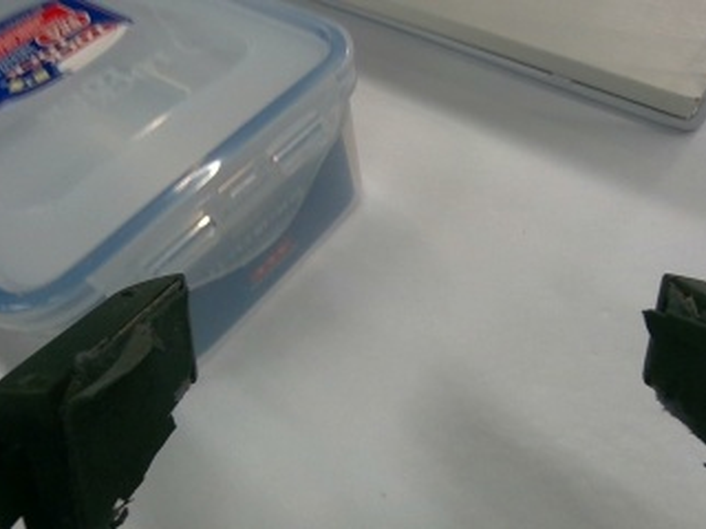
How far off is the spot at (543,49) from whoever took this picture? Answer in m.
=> 0.21 metres
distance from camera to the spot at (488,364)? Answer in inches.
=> 6 inches
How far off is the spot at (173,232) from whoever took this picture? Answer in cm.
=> 13 centimetres
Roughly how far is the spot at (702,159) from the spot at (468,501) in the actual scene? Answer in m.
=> 0.16 metres
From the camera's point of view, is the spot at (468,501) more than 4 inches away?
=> yes
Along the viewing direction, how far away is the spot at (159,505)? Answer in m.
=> 0.14 metres
